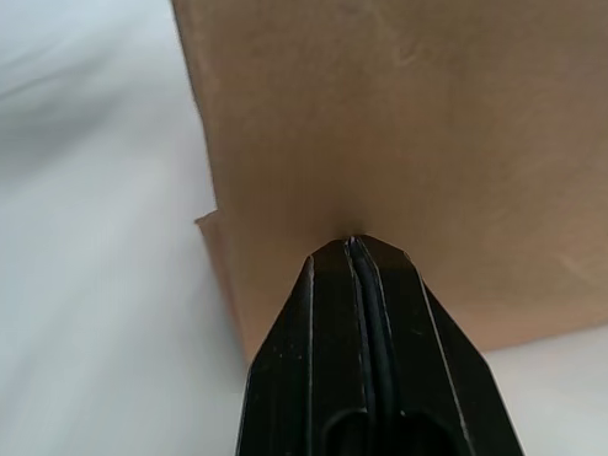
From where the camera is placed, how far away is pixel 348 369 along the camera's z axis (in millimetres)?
61

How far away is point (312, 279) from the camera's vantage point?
7.3cm

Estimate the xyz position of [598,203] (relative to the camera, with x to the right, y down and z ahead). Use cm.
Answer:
(5.8, -0.5, 9.4)

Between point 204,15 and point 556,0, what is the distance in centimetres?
5.1

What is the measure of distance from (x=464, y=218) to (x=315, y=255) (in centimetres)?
3.4

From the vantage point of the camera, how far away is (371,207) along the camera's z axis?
0.090 meters

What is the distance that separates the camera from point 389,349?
0.063 meters

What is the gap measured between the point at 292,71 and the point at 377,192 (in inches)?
1.08

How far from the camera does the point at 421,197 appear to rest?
9.0 cm

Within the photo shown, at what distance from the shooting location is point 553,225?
0.096 metres

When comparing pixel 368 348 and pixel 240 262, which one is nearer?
pixel 368 348

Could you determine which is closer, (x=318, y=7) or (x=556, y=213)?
(x=318, y=7)

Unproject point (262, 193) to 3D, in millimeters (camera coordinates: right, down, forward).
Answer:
(-7, -6, 86)

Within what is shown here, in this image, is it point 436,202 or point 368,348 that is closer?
point 368,348

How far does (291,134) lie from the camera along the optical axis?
79 mm

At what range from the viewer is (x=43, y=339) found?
0.586 ft

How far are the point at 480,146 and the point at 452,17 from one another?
0.023m

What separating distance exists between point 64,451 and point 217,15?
0.470 ft

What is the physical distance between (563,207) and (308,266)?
0.054 meters

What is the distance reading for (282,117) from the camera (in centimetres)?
7.6

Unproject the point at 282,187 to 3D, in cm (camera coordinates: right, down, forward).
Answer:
(-0.4, -0.7, 8.6)
